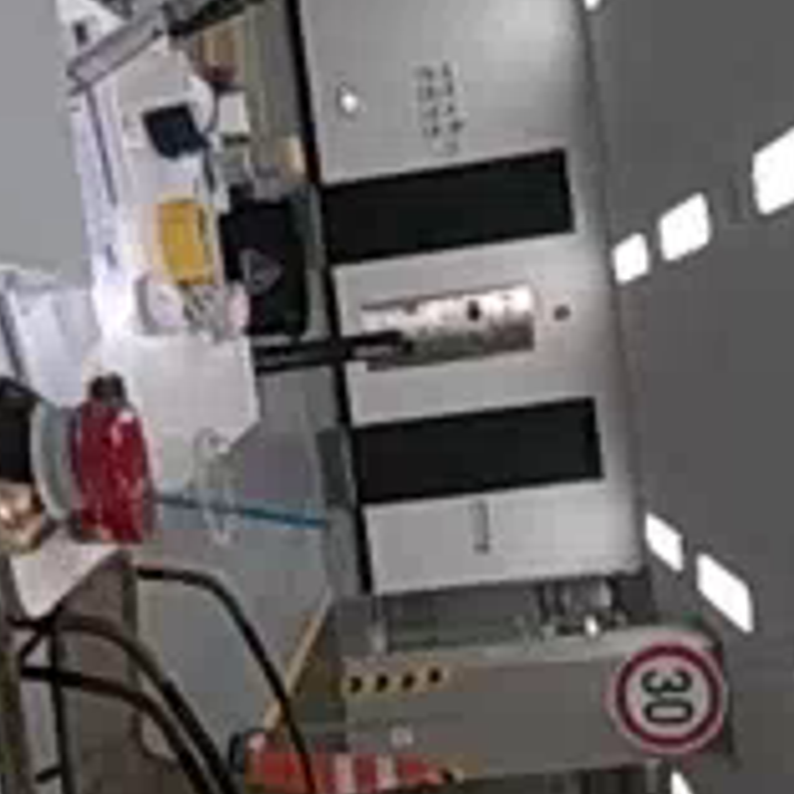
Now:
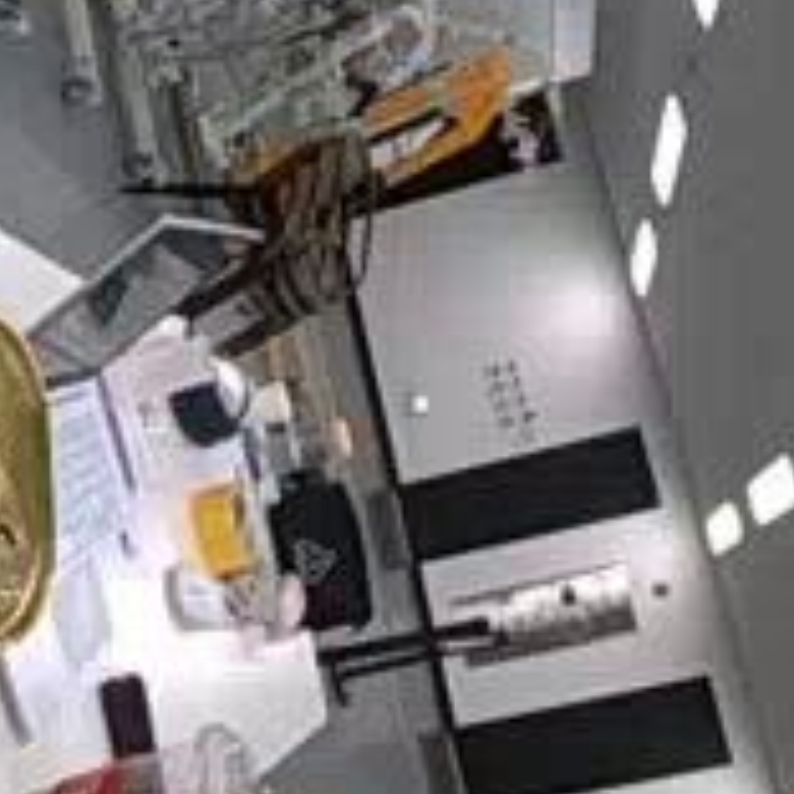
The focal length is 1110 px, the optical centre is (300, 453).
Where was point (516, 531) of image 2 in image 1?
[430, 243]
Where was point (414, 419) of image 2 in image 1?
[343, 119]
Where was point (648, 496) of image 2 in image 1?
[564, 220]
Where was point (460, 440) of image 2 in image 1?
[386, 144]
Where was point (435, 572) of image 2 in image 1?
[346, 276]
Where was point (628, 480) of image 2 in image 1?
[546, 203]
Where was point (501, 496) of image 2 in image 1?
[421, 207]
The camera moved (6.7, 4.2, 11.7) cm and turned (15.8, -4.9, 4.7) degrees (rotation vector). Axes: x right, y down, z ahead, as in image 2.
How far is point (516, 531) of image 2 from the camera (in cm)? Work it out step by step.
Match in image 1: (430, 243)
Lens distortion: small
Without the rotation = (430, 243) rotated by (-15.8, 4.9, -4.7) degrees = (520, 537)
Disparity in y = 537 − 531 = 6 px, too small to triangulate
Depth ≈ 810.5 cm
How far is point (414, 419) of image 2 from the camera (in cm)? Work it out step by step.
Match in image 1: (343, 119)
Lens distortion: small
Without the rotation = (343, 119) rotated by (-15.8, 4.9, -4.7) degrees = (421, 427)
Disparity in y = 427 − 419 = 8 px, too small to triangulate
Depth ≈ 818.0 cm
